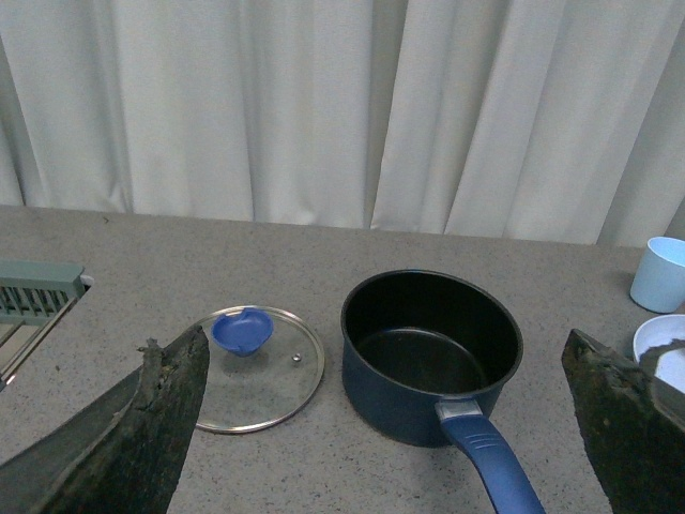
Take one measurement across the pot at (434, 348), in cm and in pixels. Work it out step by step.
True size ≈ 13.6 cm
Edges: (353, 406), (501, 387)
Size in pixels = √((501 − 353)² + (406 − 387)²) = 149 px
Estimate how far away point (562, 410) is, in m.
0.434
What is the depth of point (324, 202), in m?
0.693
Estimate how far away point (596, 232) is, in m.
0.722
